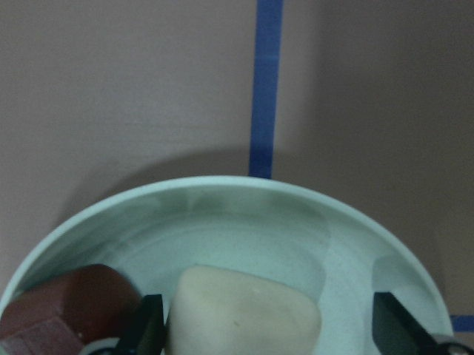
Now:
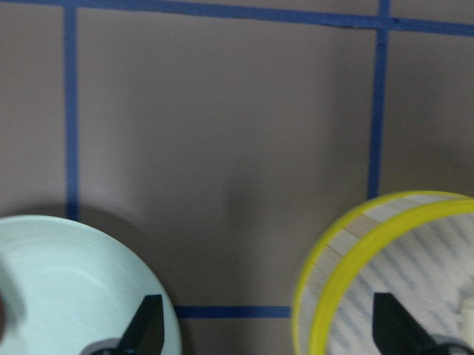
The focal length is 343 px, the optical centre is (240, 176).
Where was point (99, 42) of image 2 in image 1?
out of view
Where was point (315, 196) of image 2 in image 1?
out of view
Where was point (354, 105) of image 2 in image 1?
out of view
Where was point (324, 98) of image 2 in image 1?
out of view
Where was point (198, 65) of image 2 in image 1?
out of view
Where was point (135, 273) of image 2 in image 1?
[324, 260]
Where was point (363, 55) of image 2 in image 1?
out of view
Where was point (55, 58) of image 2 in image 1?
out of view
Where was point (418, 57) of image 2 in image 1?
out of view
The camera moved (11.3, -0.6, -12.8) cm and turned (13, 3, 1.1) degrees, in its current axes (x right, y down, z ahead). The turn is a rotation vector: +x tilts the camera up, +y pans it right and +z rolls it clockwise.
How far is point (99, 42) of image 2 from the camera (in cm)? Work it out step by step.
Same point in image 1: out of view, so can't triangulate
Depth ≈ 26.7 cm
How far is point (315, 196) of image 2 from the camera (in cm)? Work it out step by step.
Same point in image 1: out of view, so can't triangulate
Depth ≈ 28.2 cm
